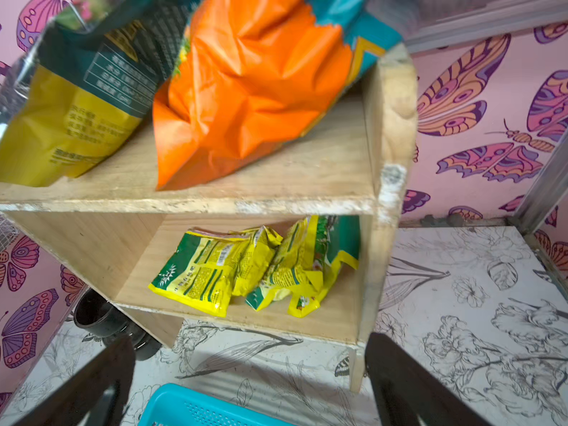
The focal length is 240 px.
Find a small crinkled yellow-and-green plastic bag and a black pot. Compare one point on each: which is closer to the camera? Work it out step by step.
Small crinkled yellow-and-green plastic bag: pixel (194, 280), depth ≈ 36.1 cm
Black pot: pixel (99, 317), depth ≈ 47.2 cm
Depths: 36.1 < 47.2
Closer: small crinkled yellow-and-green plastic bag
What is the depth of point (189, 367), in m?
0.511
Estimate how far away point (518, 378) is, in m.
0.377
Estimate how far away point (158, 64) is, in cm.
22.0
